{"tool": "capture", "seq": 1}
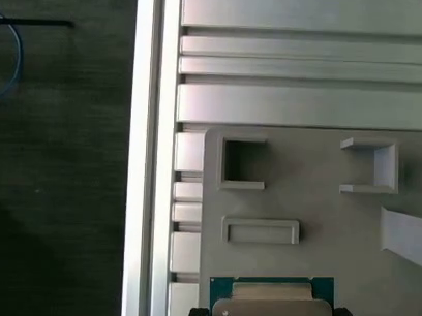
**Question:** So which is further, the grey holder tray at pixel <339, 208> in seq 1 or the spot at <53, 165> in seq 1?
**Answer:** The spot at <53, 165> in seq 1

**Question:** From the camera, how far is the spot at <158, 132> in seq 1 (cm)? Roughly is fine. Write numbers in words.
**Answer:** Thirty-four centimetres

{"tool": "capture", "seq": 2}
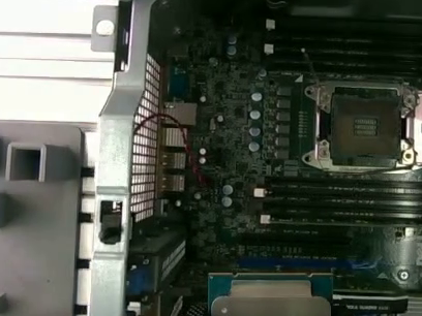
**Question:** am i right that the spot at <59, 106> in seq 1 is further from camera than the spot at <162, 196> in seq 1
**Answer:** Yes

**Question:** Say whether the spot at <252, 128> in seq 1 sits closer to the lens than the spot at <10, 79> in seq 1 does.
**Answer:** Yes

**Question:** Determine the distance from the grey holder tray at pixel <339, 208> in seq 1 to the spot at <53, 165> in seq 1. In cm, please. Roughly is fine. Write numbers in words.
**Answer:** One hundred seven centimetres

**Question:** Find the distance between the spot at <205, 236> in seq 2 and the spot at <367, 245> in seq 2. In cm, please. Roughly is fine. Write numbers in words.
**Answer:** Thirteen centimetres

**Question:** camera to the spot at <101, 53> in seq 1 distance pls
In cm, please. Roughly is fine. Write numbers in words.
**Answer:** One hundred twenty-three centimetres

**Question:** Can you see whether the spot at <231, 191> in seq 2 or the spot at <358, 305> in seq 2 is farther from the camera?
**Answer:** The spot at <231, 191> in seq 2

